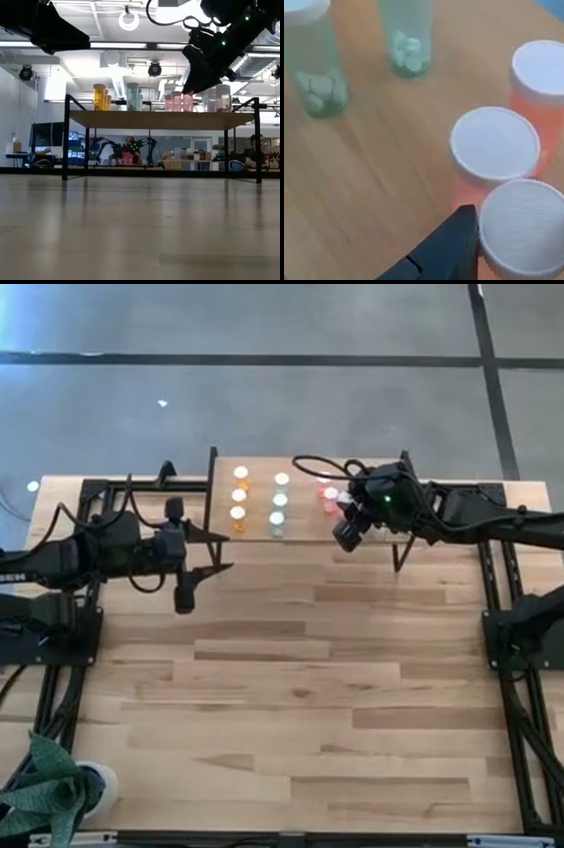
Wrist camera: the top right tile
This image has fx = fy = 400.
### From where the camera is, is the spot at pixel (x=359, y=121) the more distant one compared to the spot at pixel (x=516, y=178)?
yes

### Is it the spot at pixel (x=426, y=73) or the pink bottle located at (x=520, y=237) that's closer to the camera?
pink bottle located at (x=520, y=237)

### At what distance from the camera does the spot at pixel (x=338, y=89) appear in cm? Round it.
19

### Guess how far the spot at pixel (x=532, y=164) is from the lens. Measure in cm. Round it.
12

### which one closer to camera, the spot at pixel (x=543, y=111) or the spot at pixel (x=563, y=224)?
spot at pixel (x=563, y=224)

